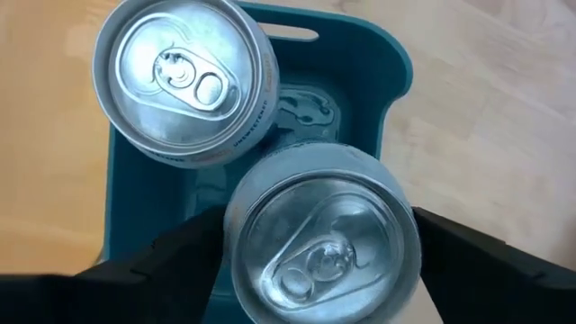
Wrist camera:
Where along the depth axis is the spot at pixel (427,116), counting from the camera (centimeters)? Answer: 22.3 centimetres
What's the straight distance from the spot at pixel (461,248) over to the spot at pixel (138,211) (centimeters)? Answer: 15.1 centimetres
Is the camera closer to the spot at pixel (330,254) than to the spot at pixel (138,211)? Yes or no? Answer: yes
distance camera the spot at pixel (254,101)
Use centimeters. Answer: 9.3 centimetres
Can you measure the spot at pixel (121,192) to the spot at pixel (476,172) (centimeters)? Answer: 24.6 centimetres
